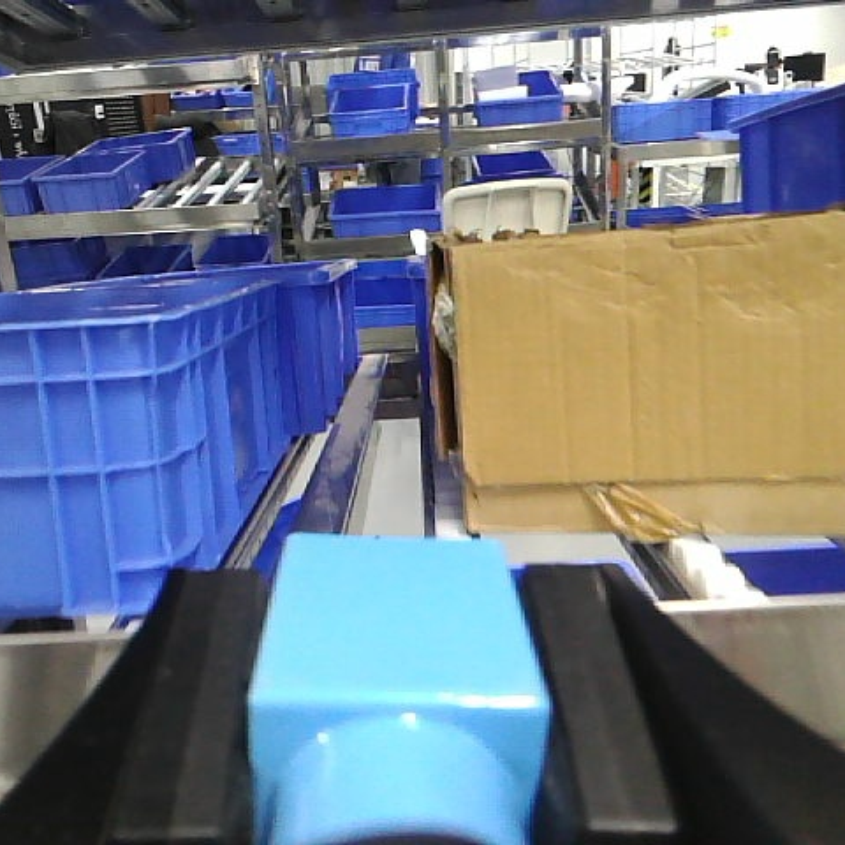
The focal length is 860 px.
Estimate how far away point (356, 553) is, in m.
0.110
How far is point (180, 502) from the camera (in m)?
0.473
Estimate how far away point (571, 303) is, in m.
0.517
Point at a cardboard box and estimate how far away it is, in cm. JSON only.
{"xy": [687, 372], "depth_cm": 51.2}
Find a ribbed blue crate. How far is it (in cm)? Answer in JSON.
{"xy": [90, 423], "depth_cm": 43.7}
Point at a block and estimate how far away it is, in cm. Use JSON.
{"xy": [398, 694], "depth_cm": 8.6}
